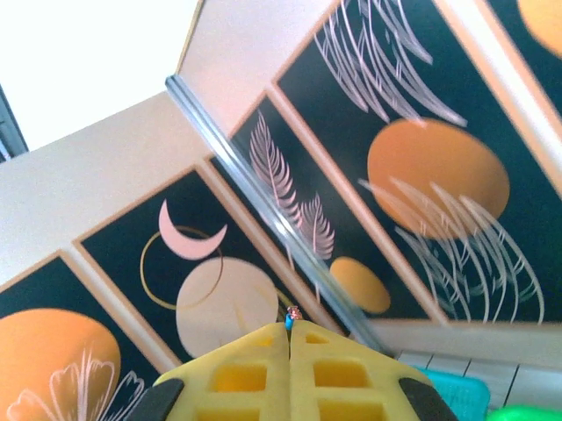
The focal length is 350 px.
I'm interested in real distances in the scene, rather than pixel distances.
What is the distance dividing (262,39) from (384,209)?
38.9 centimetres

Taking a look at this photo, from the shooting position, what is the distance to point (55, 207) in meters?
0.701

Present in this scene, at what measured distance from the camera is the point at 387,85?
0.519 m

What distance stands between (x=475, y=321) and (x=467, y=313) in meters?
0.021

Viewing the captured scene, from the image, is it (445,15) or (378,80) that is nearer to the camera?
(445,15)

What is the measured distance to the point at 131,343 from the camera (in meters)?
0.712

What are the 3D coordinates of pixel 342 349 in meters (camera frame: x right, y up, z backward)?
(0.013, -0.029, -0.074)

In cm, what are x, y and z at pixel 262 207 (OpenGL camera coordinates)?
(-4.9, 1.8, -91.2)

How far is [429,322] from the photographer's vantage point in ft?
2.551

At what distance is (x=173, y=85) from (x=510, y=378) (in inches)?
38.53

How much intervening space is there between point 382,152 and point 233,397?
0.584 m

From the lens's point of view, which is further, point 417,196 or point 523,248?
point 417,196

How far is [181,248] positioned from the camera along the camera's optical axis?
805mm

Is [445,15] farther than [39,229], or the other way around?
[39,229]

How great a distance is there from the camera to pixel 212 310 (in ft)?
2.647

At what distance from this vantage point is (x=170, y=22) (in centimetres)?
76.8

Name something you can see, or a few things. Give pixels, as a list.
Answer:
- blue cable [289,321]

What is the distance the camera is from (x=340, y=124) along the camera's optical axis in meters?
0.622
